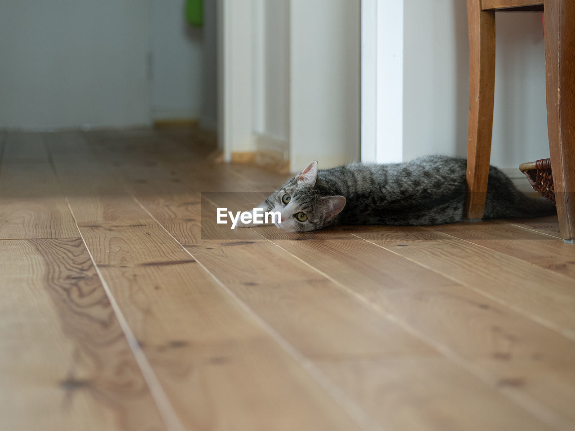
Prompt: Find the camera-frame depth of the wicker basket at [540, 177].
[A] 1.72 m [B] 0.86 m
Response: A

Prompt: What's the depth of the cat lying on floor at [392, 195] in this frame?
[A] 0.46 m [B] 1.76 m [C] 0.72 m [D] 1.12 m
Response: B

